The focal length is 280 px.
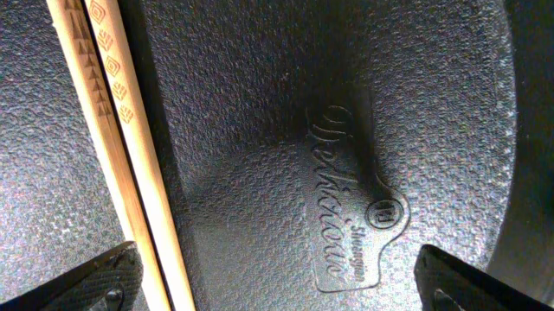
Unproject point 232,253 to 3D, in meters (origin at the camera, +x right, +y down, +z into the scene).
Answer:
(-0.017, 0.041, 0.115)

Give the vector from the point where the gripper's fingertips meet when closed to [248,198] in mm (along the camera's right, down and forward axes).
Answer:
(-10, -18, 12)

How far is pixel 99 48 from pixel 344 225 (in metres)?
0.10

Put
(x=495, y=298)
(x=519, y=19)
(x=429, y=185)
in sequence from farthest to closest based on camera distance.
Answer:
1. (x=429, y=185)
2. (x=519, y=19)
3. (x=495, y=298)

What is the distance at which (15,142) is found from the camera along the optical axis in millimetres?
100

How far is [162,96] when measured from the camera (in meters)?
0.09

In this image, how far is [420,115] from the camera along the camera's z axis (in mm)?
95

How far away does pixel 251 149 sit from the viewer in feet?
0.33

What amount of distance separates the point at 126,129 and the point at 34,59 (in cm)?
3.6

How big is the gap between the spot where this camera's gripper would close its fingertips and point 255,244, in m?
0.02

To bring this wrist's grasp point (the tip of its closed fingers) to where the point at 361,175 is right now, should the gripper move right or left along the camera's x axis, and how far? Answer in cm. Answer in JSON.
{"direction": "right", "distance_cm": 3.2}

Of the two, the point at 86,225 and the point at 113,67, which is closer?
the point at 113,67

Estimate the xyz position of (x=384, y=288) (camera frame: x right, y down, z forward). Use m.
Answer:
(0.048, 0.058, 0.120)

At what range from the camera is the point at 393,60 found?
0.09 m

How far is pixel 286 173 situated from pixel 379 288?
68mm

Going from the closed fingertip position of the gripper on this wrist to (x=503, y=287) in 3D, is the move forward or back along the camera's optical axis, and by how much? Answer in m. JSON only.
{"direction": "back", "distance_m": 0.030}

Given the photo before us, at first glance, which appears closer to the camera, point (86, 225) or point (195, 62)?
point (195, 62)

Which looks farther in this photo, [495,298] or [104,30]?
[104,30]

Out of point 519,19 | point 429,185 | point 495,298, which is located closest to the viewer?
point 495,298

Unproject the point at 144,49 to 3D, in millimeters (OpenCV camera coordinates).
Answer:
(-41, -33, 89)

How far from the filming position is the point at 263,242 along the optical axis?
113mm

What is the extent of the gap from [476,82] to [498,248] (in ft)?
0.23

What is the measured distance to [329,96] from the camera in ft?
0.31

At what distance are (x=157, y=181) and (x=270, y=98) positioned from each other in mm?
51

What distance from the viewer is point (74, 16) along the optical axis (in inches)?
3.30

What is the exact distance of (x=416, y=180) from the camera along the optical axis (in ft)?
0.34
